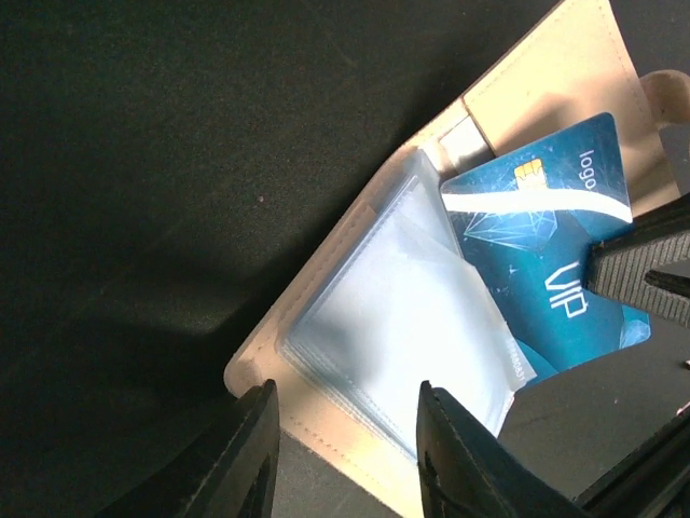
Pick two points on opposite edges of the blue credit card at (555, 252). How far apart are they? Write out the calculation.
Real span ≈ 4.8 cm
Edge pixels: (484, 280), (627, 225)
Span in pixels = √((627 − 484)² + (280 − 225)²) = 153 px
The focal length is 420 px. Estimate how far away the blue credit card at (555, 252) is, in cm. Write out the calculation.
Depth = focal length × real span / span in pixels = 420 × 4.8 / 153 = 13.2 cm
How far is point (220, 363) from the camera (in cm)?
9.9
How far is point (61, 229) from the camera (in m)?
0.080
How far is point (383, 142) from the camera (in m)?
0.120
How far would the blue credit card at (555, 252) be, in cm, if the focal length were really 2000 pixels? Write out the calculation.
Depth = focal length × real span / span in pixels = 2000 × 4.8 / 153 = 62.7 cm
